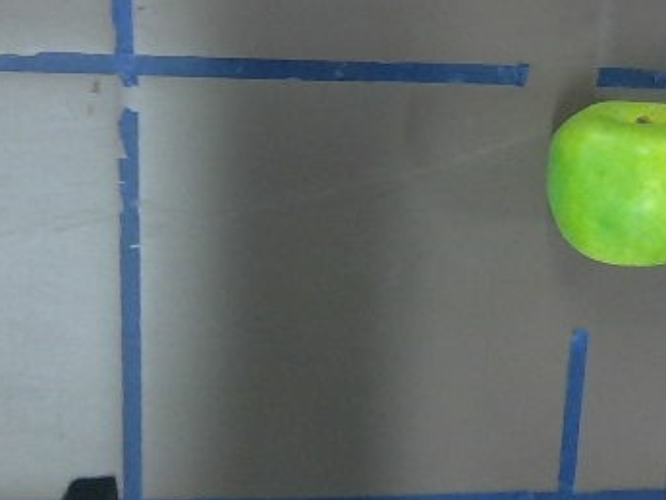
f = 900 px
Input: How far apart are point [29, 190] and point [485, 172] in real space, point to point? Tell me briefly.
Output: 9.0in or so.
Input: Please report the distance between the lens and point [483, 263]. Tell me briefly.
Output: 18.6in.
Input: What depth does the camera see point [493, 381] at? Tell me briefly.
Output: Roughly 19.4in from the viewpoint.
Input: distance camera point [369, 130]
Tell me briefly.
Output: Point [369, 130] sits about 17.5in away.
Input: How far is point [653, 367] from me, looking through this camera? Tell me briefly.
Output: Roughly 19.8in from the viewpoint.
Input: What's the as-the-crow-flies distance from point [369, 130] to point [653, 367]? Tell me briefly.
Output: About 8.2in.
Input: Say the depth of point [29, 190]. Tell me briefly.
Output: It's roughly 17.2in from the lens.
